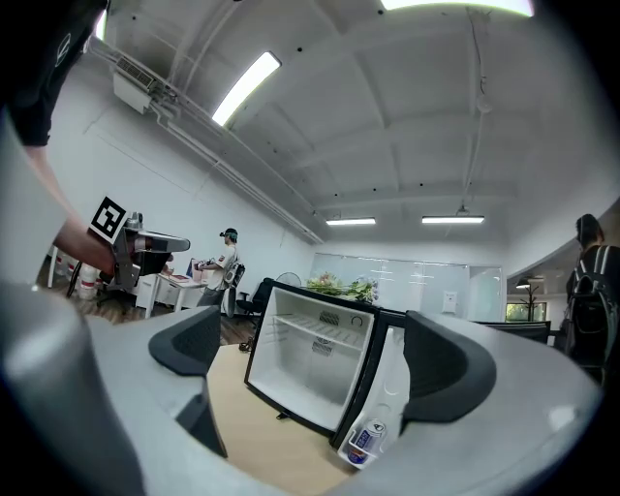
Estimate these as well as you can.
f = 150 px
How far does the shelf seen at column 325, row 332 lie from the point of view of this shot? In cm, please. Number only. 49.2
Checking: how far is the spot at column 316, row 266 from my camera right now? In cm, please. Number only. 514.4
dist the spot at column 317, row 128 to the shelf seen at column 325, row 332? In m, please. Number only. 3.214
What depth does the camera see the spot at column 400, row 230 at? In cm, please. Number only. 411.1
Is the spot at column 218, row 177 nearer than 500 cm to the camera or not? yes
